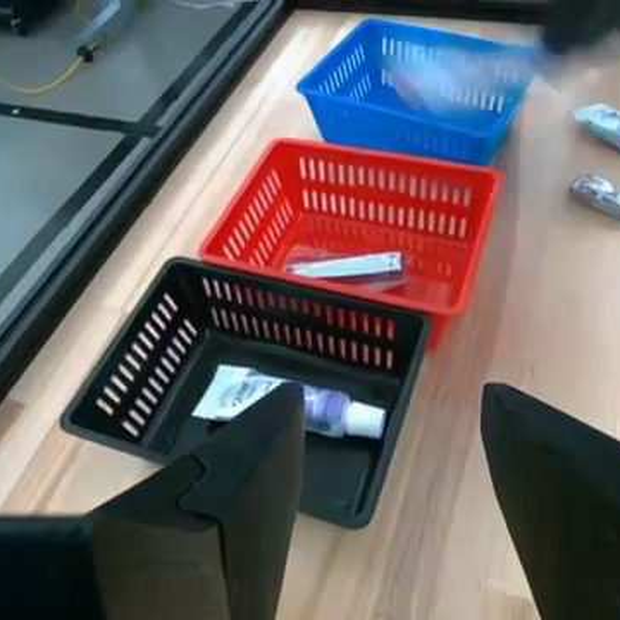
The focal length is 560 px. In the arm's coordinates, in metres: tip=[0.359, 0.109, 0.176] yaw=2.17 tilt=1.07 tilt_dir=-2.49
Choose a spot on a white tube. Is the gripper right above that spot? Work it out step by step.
White tube: pixel (326, 412)
Where the gripper would land: below the picture
Error right in the picture ≈ -0.034 m
Error up in the picture ≈ 0.092 m
Picture right, in the arm's axes = (cos(yaw), sin(yaw)) = (cos(2.17), sin(2.17)) = (-0.564, 0.826)
Picture up, in the arm's axes = (-sin(yaw), cos(yaw)) = (-0.826, -0.564)
Move = error right × picture right + error up × picture up = -0.034 × (-0.564, 0.826) + 0.092 × (-0.826, -0.564) = (-0.057, -0.080) m
Target = tip + move = (0.359, 0.109) + (-0.057, -0.080) = (0.302, 0.029) m
Length of the move = √((-0.057)² + (-0.080)²) = 0.098 m
Lined up (within 0.02 m)? 0.098 ≥ 0.02, so no
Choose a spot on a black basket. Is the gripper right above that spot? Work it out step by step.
Black basket: pixel (241, 388)
Where the gripper would land: below the picture
Error right in the picture ≈ -0.082 m
Error up in the picture ≈ 0.112 m
Picture right, in the arm's axes = (cos(yaw), sin(yaw)) = (cos(2.17), sin(2.17)) = (-0.564, 0.826)
Picture up, in the arm's axes = (-sin(yaw), cos(yaw)) = (-0.826, -0.564)
Move = error right × picture right + error up × picture up = -0.082 × (-0.564, 0.826) + 0.112 × (-0.826, -0.564) = (-0.046, -0.131) m
Target = tip + move = (0.359, 0.109) + (-0.046, -0.131) = (0.313, -0.022) m
Length of the move = √((-0.046)² + (-0.131)²) = 0.139 m
Lined up (within 0.02 m)? 0.139 ≥ 0.02, so no
